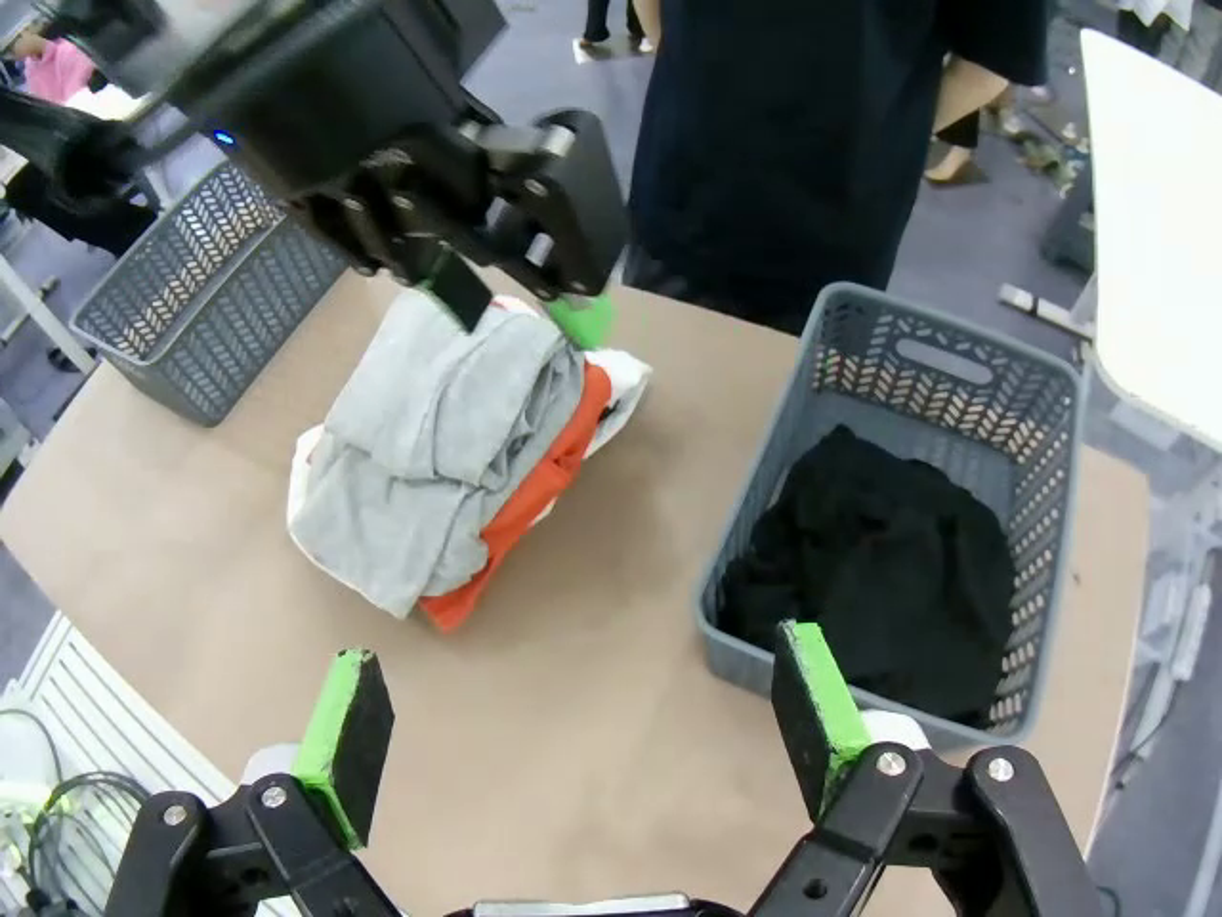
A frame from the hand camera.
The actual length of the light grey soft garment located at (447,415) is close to 242 mm.
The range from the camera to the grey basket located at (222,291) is 601 mm.
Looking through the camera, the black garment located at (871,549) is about 464 mm away.
